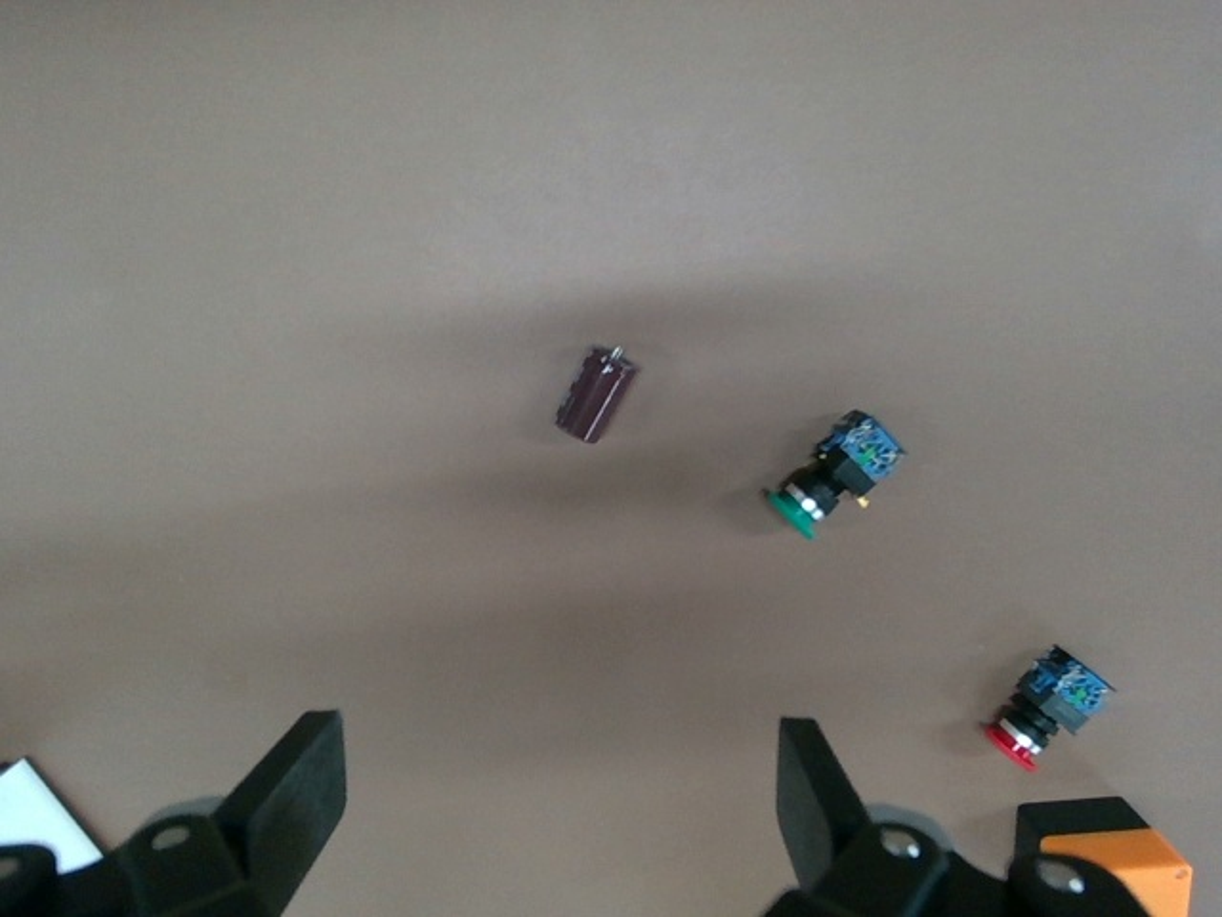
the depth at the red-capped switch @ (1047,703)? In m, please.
Maybe 0.472m.
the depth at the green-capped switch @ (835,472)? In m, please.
Maybe 0.437m.
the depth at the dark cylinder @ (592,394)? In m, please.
Maybe 0.425m.
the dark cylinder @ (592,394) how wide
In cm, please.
Close to 3.1cm.
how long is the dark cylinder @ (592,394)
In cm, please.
Approximately 5.6cm.
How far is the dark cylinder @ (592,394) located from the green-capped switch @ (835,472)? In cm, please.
Around 15.0cm.
